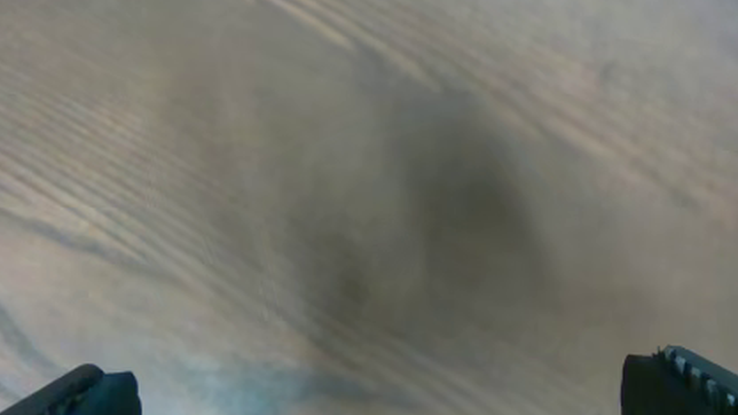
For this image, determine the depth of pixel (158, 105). 34.5 centimeters.
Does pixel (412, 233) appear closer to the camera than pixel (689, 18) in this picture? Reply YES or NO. YES.
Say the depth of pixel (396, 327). 31.3 centimeters.
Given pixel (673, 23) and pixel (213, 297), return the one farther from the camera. Pixel (673, 23).
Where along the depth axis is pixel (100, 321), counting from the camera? 29.7 centimeters.
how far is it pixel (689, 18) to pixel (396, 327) 32.3 centimeters.
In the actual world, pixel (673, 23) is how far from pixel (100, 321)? 42.8 centimeters.
